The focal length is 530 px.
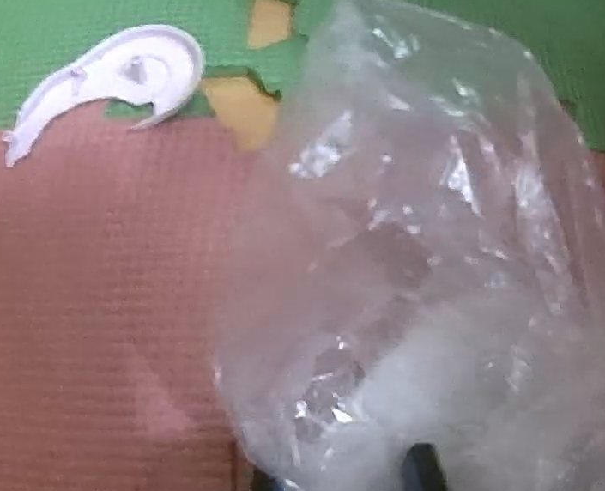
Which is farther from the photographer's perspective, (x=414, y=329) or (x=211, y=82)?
(x=211, y=82)

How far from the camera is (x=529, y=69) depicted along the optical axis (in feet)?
0.568

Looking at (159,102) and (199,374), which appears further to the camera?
(159,102)

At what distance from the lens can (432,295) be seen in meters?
0.137

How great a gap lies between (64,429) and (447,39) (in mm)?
176

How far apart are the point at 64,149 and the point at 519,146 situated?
0.148m

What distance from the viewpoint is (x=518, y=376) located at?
0.422 feet

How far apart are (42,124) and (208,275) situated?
8.3 cm

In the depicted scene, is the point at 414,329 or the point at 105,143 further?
the point at 105,143

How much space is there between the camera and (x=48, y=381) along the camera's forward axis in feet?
0.443

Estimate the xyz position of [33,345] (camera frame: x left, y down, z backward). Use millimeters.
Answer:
(79, 27, -138)

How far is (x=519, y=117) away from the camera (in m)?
0.163

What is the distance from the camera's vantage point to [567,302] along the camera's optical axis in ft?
0.456

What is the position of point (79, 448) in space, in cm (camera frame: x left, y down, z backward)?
(6.3, 5.4, -13.0)

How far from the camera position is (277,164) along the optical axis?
156mm

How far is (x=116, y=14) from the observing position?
18.2 cm

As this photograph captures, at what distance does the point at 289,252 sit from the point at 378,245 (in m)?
0.024
